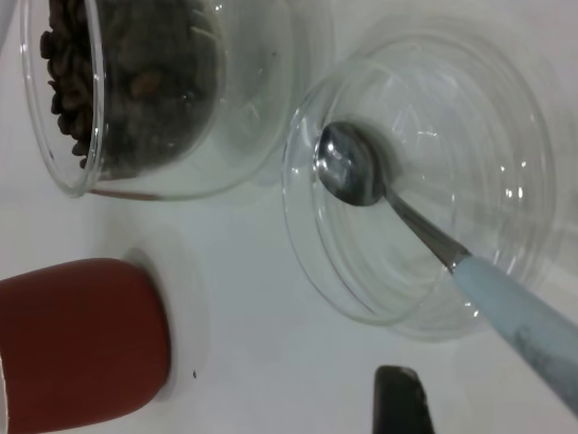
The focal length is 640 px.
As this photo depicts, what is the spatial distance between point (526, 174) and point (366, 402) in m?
0.104

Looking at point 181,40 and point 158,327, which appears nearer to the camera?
point 181,40

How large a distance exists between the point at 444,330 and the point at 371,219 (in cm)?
4.4

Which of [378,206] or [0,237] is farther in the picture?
[0,237]

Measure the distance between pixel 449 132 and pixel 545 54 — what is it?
3.4 cm

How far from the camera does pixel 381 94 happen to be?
0.676 feet

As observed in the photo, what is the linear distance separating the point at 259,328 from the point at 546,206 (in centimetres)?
15.2

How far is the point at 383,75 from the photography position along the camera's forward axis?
204 mm

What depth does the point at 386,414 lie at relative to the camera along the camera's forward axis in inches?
4.03

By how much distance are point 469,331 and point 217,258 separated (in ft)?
0.487

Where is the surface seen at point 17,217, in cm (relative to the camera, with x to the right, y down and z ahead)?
(-26.8, 0.0, 64.2)

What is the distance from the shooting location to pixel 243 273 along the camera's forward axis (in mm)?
289

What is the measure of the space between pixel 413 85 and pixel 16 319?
23.0 centimetres

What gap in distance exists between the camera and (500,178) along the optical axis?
6.81 inches

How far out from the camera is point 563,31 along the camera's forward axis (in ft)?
0.506

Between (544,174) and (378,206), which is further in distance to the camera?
(378,206)

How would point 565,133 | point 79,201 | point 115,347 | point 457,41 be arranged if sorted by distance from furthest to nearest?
point 79,201, point 115,347, point 457,41, point 565,133

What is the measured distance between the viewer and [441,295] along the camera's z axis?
0.636ft

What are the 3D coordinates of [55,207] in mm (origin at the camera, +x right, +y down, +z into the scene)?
(-189, -8, 525)

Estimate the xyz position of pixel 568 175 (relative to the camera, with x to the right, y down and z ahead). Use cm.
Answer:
(6.7, -1.0, 15.7)

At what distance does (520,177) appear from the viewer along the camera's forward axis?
0.551 feet

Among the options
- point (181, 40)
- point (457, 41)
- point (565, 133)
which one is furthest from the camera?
point (181, 40)

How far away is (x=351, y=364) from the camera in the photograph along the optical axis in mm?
233
